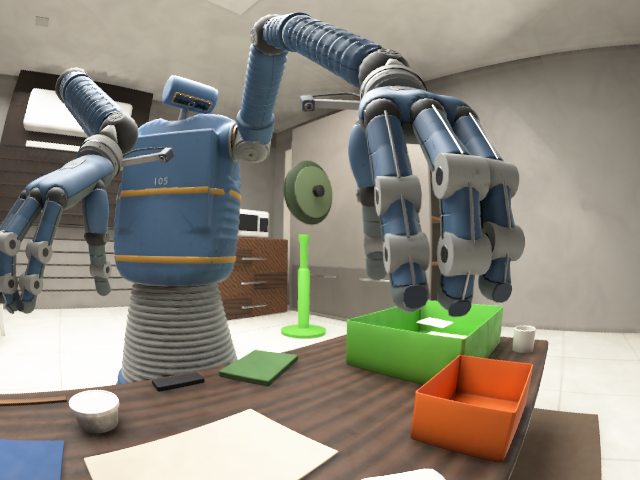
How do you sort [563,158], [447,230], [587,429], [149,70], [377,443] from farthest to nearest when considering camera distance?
[149,70] > [563,158] > [587,429] > [377,443] > [447,230]

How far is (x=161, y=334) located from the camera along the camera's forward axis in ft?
2.864

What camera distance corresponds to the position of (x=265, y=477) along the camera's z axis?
14.28 inches

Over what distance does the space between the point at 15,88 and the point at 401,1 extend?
4069 millimetres

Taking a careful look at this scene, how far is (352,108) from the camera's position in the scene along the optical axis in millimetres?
401

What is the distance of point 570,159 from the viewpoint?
2.151m

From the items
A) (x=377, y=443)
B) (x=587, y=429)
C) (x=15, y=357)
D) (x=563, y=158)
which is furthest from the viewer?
(x=563, y=158)

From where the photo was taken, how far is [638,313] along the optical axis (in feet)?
5.397

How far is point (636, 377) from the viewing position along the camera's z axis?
991mm

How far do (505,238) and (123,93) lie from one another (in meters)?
4.246

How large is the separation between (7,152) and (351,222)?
3.881m

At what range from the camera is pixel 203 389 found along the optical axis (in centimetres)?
66.4

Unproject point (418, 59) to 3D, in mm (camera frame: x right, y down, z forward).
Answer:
(1021, -1872, 2772)

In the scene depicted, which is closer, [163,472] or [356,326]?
[163,472]

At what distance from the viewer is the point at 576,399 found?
1.016 m

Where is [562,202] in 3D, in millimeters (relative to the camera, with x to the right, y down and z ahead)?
(2185, -338, 2224)

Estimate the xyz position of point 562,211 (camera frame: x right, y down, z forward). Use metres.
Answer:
(2.180, -0.256, 2.225)

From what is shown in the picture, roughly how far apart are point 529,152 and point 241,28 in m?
2.904

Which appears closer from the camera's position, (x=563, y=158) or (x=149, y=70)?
(x=563, y=158)

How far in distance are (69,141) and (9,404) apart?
11.354 feet

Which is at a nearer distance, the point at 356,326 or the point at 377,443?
the point at 377,443

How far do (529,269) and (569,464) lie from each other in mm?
2188

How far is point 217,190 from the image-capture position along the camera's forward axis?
0.978 m
